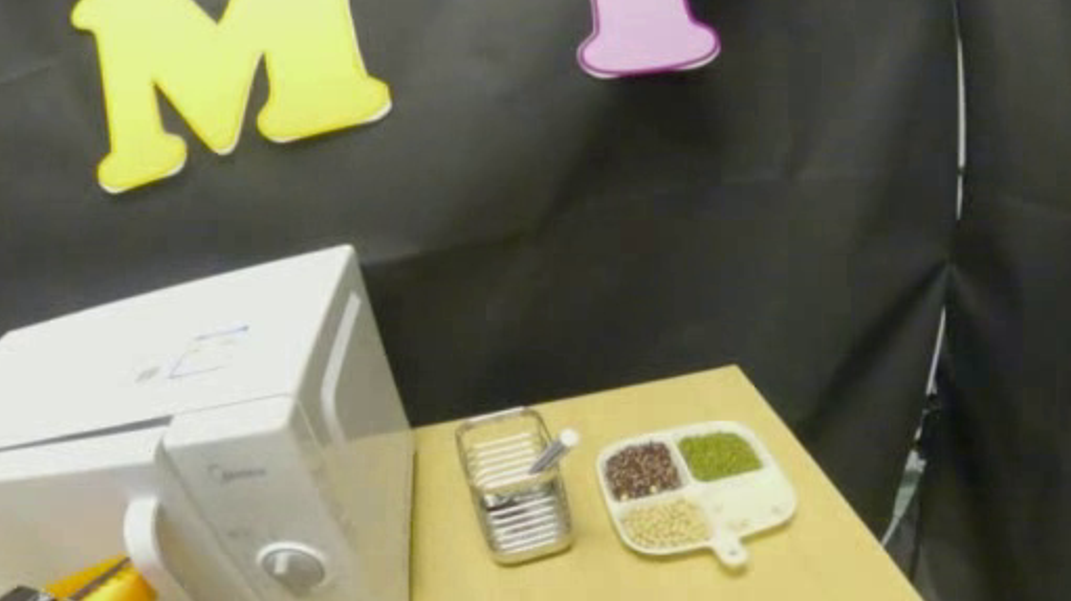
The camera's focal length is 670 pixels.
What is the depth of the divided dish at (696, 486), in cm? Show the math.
Real size ~ 16.3 cm
Edges: (610, 517), (791, 480)
Size in pixels = sqrt((791 - 610)**2 + (517 - 480)**2) = 185 px
Depth = focal length * real size / size in pixels = 670 * 16.3 / 185 = 59.0 cm
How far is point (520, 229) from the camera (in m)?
0.749
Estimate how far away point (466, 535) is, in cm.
57.3
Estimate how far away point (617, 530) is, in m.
0.552
